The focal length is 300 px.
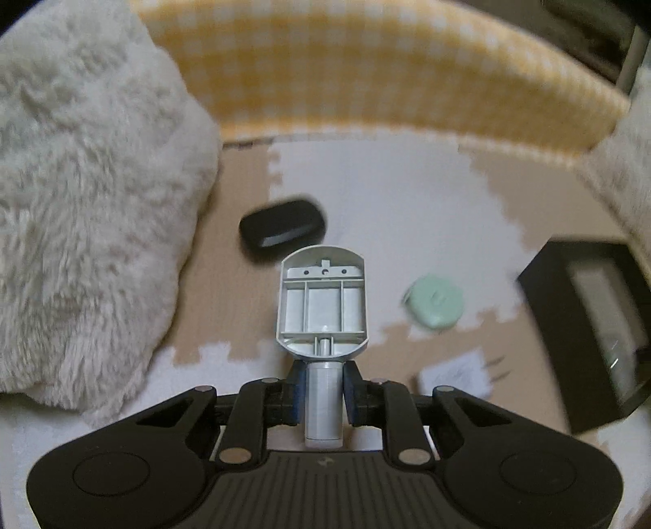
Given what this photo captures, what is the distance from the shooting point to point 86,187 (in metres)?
0.13

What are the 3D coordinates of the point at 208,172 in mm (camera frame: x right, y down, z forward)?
(-108, -116, 252)

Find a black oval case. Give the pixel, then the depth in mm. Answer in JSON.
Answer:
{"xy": [283, 230], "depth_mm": 254}

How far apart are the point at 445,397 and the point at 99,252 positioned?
193 millimetres

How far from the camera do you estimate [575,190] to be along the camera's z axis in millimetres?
404

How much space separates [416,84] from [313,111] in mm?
145

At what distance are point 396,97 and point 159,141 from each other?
310 mm

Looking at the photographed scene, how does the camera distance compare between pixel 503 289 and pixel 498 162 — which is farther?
pixel 498 162

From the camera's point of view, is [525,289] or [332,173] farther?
[332,173]

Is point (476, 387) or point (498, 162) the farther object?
point (498, 162)

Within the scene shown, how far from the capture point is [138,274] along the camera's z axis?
17.4 centimetres

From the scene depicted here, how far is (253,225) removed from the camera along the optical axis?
10.02 inches

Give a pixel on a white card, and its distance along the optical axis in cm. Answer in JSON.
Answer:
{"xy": [456, 372], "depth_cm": 19.2}

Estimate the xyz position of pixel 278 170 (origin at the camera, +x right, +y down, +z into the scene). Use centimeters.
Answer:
(-5.5, -15.2, 34.2)

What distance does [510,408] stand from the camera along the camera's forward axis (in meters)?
0.21

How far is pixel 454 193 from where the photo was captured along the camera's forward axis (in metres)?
0.34

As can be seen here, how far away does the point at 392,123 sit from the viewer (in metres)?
0.39

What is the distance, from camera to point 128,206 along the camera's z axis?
0.16 meters

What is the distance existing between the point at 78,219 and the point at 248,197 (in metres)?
0.21
